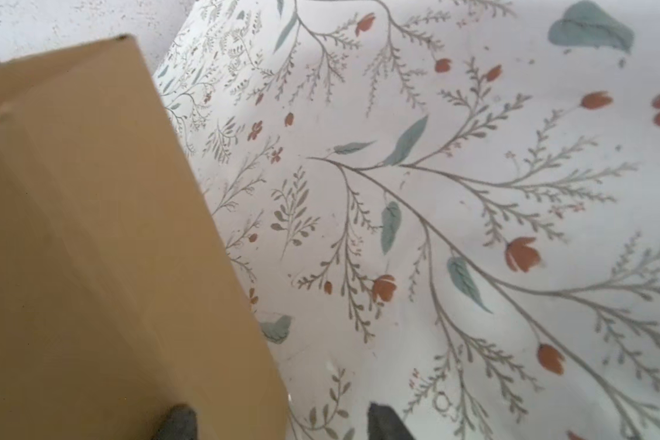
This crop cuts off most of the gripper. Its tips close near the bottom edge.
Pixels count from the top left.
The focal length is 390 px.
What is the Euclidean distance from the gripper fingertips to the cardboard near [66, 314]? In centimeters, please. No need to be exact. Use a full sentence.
The gap from the gripper tips to the cardboard near [66, 314] is around 6 centimeters.
